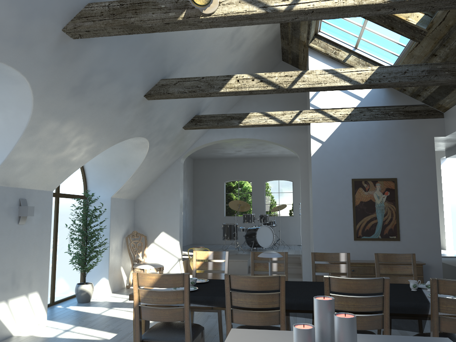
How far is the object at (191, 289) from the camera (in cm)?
379.2
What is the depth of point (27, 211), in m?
4.97
